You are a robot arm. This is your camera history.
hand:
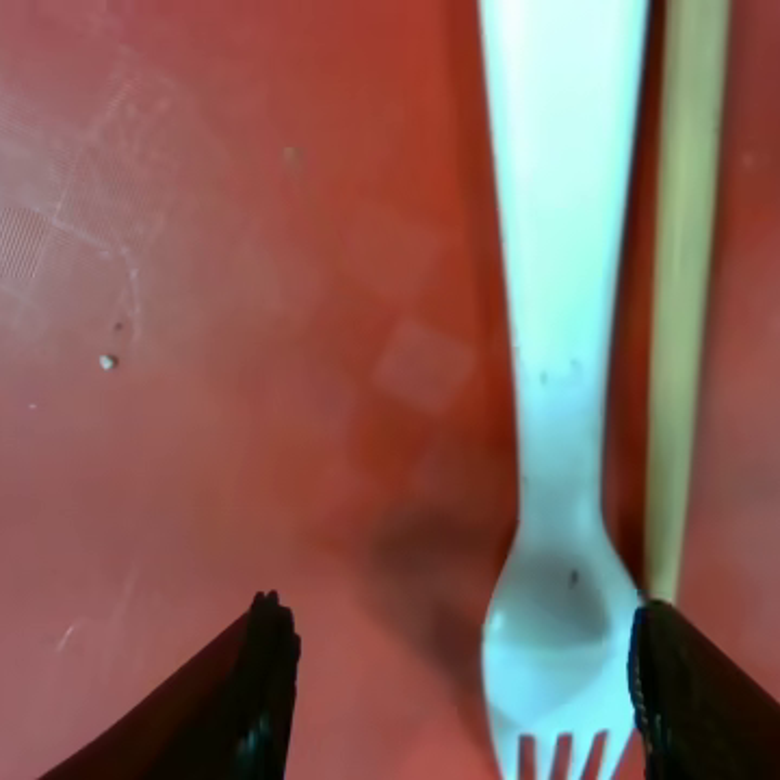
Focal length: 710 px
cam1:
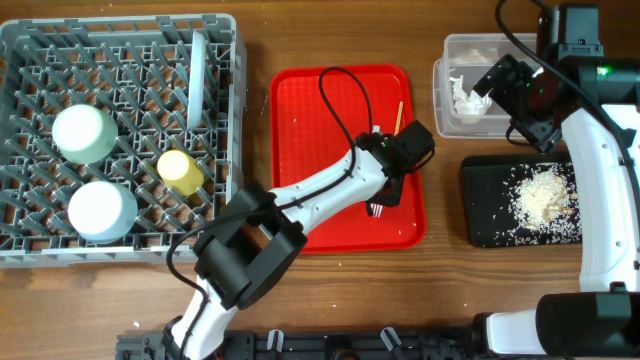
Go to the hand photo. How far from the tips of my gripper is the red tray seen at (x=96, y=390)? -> Distance is 6.6 cm.
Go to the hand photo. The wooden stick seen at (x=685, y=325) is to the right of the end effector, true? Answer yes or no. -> yes
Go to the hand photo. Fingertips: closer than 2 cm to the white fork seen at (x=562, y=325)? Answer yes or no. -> no
